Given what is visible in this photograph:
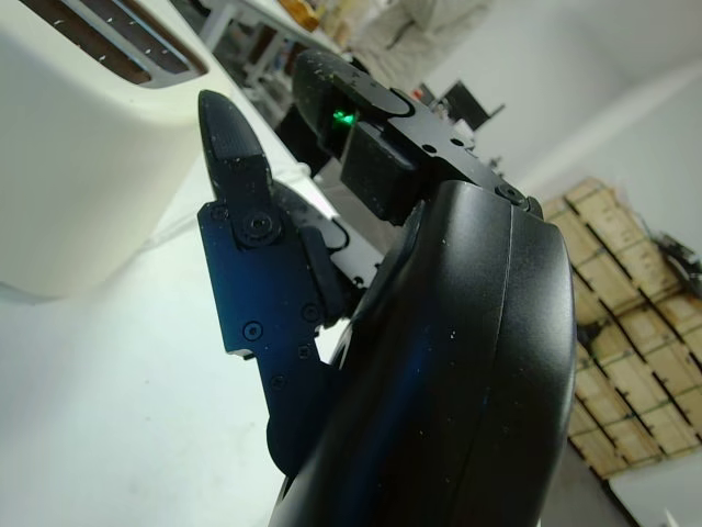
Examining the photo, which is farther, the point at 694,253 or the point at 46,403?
the point at 694,253

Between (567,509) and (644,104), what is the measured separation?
3047 millimetres

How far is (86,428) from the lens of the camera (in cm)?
19.5

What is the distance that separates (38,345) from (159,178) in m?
0.132

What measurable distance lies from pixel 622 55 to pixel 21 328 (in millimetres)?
4016

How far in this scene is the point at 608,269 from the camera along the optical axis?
8.060 feet

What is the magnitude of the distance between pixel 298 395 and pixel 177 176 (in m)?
0.195

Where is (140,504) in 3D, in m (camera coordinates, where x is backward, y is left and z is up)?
(-0.193, 0.119, -0.145)

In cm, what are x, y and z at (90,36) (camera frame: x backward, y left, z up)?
(-15.2, 11.8, 10.4)

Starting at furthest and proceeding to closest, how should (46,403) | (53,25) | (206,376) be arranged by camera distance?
(206,376) → (46,403) → (53,25)

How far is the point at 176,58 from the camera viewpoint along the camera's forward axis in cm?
19.3

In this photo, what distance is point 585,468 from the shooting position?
279.9 centimetres

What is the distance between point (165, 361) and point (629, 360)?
3.203 meters

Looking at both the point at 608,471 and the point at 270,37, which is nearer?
the point at 270,37

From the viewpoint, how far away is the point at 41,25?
124mm

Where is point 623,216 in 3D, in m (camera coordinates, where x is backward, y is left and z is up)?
(-2.328, -2.006, 0.300)

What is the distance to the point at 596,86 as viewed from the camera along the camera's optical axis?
2.887m

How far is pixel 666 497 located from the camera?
2.532m

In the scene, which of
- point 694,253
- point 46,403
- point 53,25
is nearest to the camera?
point 53,25

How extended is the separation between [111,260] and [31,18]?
148mm

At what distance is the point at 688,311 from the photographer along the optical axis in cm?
220.3

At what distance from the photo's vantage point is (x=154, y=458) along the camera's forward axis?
0.211 meters

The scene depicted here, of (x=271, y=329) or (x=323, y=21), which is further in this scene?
(x=323, y=21)
